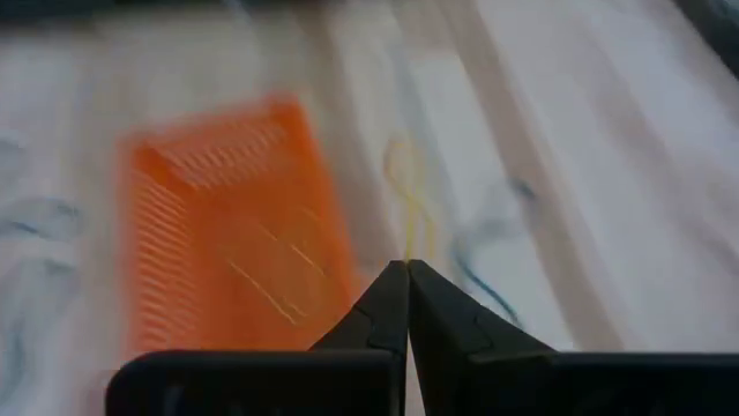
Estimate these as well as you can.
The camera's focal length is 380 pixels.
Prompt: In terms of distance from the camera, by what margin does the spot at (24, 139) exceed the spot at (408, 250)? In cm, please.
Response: 4.8 cm

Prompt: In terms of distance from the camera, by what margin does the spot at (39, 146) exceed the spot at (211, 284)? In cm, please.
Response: 5.8 cm

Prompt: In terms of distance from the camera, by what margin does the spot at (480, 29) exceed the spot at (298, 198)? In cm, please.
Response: 8.6 cm

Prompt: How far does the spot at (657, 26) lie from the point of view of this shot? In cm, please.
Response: 35.9 cm

